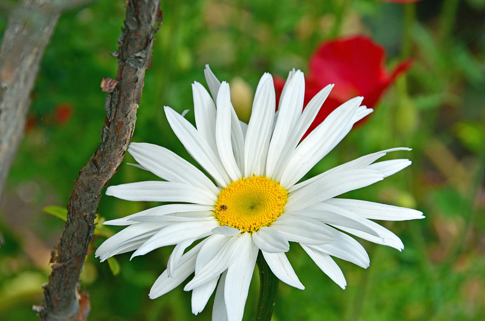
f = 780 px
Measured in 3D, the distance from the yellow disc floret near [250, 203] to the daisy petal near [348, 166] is 0.03 m.
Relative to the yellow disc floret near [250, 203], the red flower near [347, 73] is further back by 0.14 m.
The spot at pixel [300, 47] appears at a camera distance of 0.50 m.
